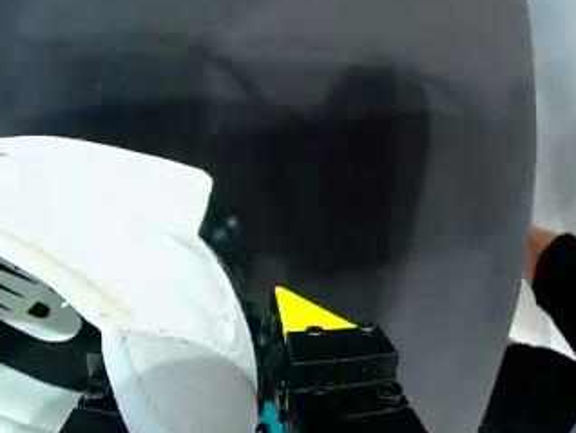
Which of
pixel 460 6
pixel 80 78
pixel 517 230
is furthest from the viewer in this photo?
pixel 517 230

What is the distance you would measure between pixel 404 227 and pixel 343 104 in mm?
139

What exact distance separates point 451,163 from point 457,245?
3.52 inches

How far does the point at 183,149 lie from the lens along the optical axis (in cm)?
33.6

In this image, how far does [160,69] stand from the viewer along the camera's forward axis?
0.321m

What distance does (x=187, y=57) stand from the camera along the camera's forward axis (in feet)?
1.062

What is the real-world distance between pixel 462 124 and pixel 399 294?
192 mm

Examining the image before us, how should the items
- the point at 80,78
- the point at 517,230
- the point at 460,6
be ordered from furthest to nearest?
the point at 517,230 > the point at 460,6 > the point at 80,78

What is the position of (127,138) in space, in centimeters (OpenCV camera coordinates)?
(-14.8, -6.9, 32.7)

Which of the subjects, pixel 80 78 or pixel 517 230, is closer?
pixel 80 78

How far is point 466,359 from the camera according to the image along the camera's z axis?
0.427m

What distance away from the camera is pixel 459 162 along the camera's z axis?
38.2cm

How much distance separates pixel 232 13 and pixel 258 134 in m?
0.120

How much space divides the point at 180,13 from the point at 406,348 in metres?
0.427

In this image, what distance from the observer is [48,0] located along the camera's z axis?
0.289 metres

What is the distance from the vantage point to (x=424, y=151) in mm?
374

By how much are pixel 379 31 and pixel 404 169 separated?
0.465 feet

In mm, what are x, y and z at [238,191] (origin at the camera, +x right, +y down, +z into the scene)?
(-46, -23, 350)

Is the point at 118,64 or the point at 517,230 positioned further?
the point at 517,230

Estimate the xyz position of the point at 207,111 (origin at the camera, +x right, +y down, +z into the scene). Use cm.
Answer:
(-7.3, -9.5, 33.5)

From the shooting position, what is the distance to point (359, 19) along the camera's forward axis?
13.51 inches

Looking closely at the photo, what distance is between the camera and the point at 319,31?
13.35 inches
